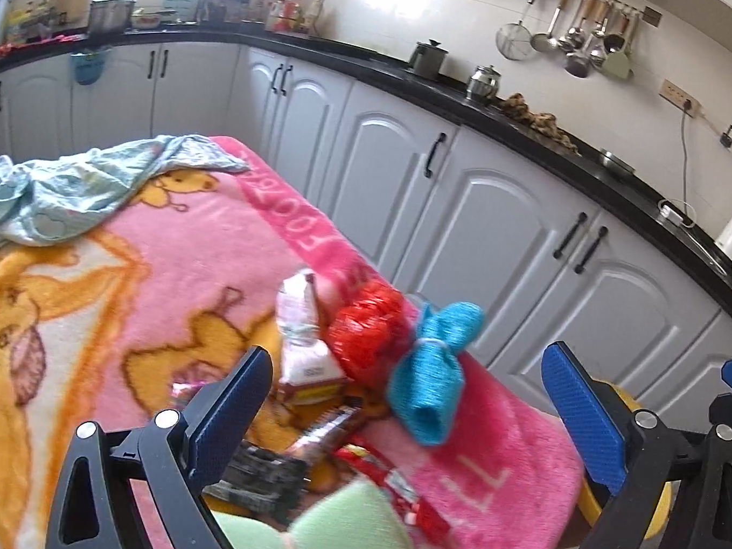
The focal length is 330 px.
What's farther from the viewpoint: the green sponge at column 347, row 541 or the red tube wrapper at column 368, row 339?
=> It would be the red tube wrapper.
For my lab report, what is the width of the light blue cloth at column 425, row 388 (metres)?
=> 0.057 metres
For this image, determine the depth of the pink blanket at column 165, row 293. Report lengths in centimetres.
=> Its depth is about 25.8 centimetres.
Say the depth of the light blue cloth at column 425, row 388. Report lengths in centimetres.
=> The camera is 23.8 centimetres from the light blue cloth at column 425, row 388.
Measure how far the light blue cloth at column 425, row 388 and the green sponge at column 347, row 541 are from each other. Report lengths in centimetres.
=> Best guess: 12.9 centimetres.
